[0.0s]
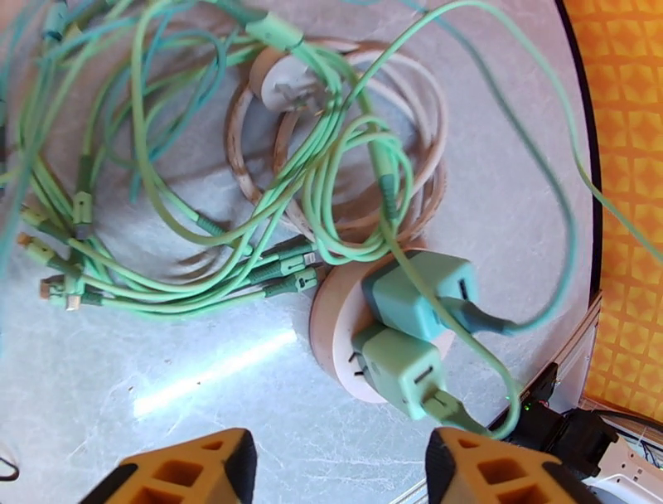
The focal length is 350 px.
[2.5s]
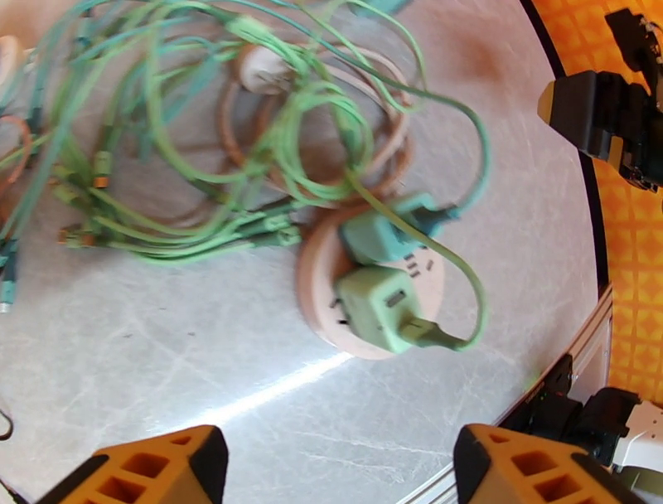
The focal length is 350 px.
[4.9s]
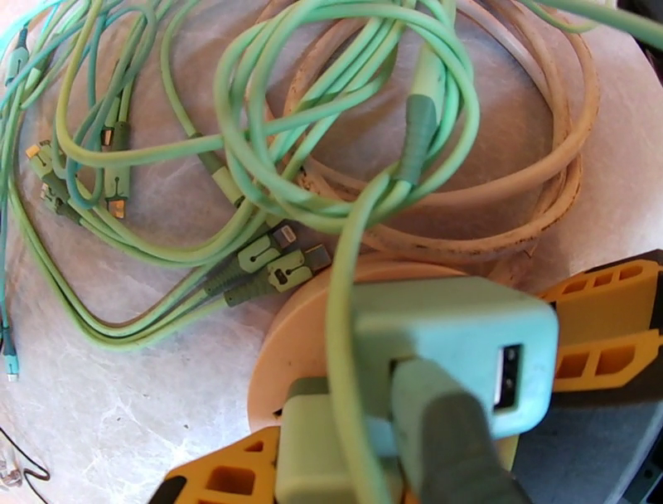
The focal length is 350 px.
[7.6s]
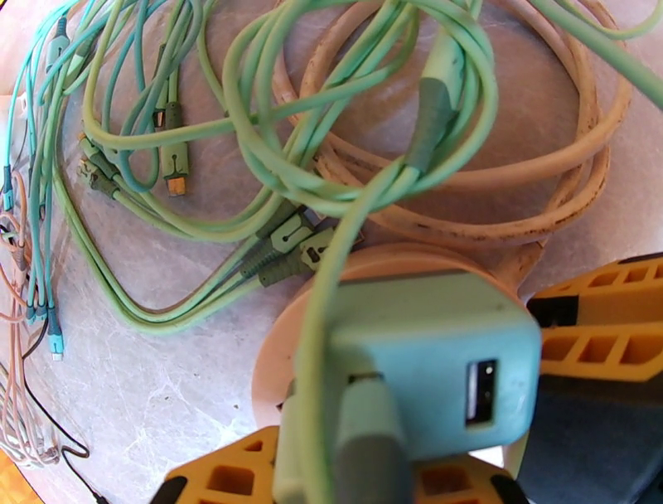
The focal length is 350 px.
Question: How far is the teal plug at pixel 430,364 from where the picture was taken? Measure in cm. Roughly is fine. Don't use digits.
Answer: six centimetres

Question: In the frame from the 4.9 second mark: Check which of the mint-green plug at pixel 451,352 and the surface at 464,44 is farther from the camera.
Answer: the surface at 464,44

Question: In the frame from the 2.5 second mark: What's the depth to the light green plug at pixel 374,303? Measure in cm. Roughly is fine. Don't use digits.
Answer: seventeen centimetres

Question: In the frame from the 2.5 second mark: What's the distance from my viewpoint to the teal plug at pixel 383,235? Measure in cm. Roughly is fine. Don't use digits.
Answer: seventeen centimetres

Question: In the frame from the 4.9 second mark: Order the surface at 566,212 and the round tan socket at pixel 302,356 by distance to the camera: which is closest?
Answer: the round tan socket at pixel 302,356

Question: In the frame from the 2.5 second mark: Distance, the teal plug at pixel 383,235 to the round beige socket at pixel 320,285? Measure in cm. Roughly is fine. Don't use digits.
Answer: five centimetres

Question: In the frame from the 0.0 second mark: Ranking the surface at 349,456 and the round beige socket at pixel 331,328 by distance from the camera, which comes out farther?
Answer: the surface at 349,456

